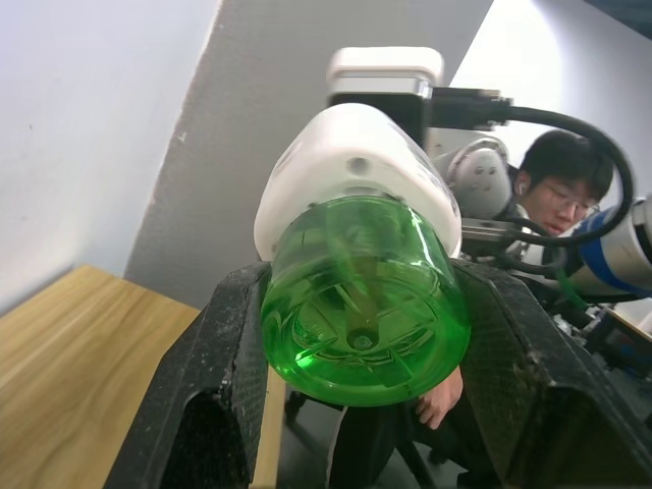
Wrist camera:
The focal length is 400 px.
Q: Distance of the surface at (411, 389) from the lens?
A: approx. 8.7 centimeters
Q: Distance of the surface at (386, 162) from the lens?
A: approx. 10.0 centimeters
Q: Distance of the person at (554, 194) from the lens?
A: approx. 89.1 centimeters
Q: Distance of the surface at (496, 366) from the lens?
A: approx. 7.0 centimeters
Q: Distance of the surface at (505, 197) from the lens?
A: approx. 25.7 centimeters
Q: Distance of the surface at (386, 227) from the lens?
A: approx. 8.4 centimeters
